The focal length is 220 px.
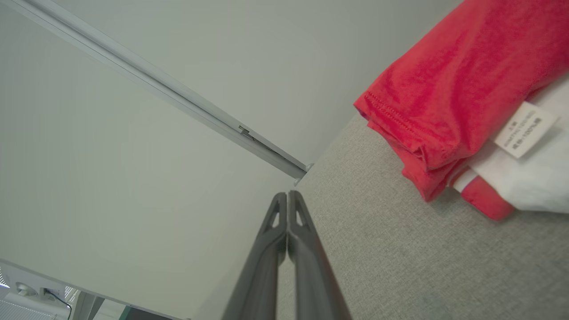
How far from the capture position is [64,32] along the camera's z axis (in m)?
0.52

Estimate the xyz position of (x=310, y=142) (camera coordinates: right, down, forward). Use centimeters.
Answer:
(8.7, -11.5, 71.1)

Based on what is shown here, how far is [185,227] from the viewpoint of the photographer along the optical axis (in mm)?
839

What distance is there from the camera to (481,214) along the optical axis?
14.7cm

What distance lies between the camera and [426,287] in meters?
0.15

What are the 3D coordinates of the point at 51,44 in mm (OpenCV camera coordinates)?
(-621, -356, 549)

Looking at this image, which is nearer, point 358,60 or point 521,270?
point 521,270

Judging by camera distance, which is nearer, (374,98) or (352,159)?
(374,98)

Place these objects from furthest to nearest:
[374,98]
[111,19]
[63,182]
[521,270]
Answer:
[63,182]
[111,19]
[374,98]
[521,270]

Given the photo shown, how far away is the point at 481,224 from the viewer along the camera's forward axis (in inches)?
5.65

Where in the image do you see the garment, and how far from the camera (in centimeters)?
(462, 88), 15.2 centimeters

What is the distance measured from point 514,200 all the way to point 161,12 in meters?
0.77

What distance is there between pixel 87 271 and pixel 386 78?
1.28 meters

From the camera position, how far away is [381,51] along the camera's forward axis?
0.60 m

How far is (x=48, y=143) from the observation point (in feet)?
2.22

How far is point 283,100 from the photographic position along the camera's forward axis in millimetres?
655

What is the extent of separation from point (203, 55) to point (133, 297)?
3.514 ft

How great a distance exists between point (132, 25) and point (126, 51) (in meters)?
0.07
